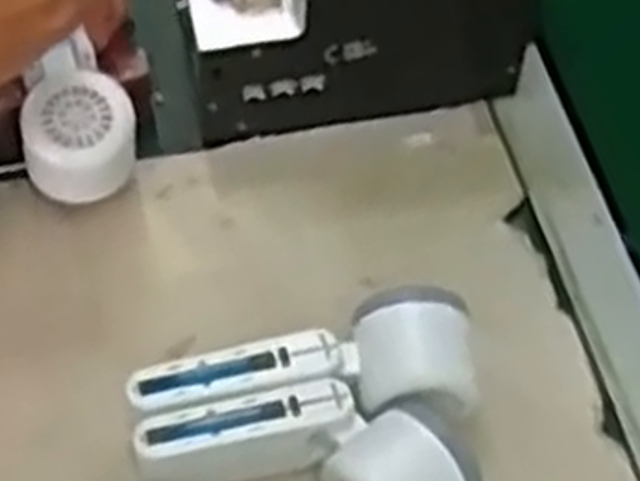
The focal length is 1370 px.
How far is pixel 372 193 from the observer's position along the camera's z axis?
0.758 metres

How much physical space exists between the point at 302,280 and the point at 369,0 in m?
0.150

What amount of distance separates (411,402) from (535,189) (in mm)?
168

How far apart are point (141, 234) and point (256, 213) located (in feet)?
0.215

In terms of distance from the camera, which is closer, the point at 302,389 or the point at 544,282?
the point at 302,389

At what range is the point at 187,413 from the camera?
0.644 meters

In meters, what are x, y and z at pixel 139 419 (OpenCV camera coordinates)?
(-0.086, 0.085, 0.649)

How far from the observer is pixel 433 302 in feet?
2.179

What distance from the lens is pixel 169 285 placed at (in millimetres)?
722

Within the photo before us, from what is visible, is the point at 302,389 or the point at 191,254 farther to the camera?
the point at 191,254

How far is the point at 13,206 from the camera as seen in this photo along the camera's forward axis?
29.19 inches

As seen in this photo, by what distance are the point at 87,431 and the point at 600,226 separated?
299mm

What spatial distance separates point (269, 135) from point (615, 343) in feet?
0.722

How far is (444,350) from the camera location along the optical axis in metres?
0.657

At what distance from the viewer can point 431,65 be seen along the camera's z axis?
74.8 cm

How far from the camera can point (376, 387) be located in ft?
2.135

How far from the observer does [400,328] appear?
65.8 cm

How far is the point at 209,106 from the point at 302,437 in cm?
20.0

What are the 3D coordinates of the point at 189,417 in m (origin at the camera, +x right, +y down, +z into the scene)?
(-0.061, 0.083, 0.643)

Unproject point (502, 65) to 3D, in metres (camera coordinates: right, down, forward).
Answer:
(0.100, -0.096, 0.764)
